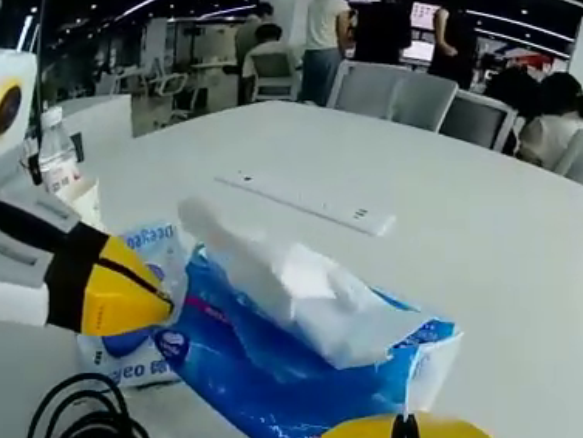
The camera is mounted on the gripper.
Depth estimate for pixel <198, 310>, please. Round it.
6 inches, roughly.
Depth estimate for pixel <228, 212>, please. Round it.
17 inches, roughly.
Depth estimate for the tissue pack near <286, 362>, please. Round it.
5 inches, roughly.
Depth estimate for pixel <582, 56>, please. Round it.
111 inches, roughly.
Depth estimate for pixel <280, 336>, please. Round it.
5 inches, roughly.
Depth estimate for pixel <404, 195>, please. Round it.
19 inches, roughly.
